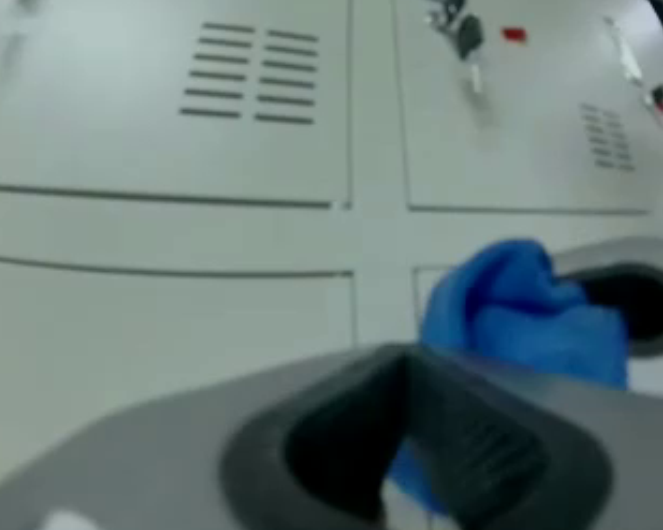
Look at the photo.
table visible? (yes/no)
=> no
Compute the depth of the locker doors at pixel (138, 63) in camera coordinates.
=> 14.0 cm
